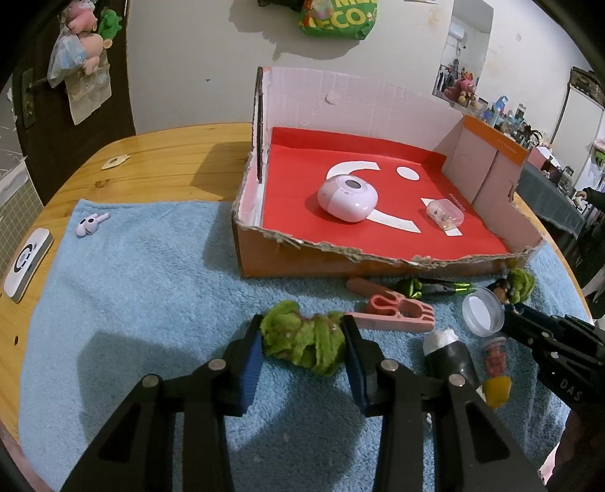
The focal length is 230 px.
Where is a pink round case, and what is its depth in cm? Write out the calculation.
Location: (348, 199)
Opposite edges: (322, 183), (372, 211)
Span in the image = sqrt((372 - 322)^2 + (211 - 183)^2) = 57 px
Real span ≈ 4.5 cm
Distance = focal length * real span / span in the image = 230 * 4.5 / 57 = 18.2 cm
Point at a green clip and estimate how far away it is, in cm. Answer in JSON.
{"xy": [434, 287], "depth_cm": 13.2}
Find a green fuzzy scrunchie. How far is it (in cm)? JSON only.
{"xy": [304, 336], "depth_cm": 9.5}
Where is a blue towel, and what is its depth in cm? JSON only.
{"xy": [143, 295], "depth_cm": 12.6}
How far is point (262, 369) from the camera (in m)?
0.11
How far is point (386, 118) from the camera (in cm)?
24.5
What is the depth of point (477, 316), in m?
0.14
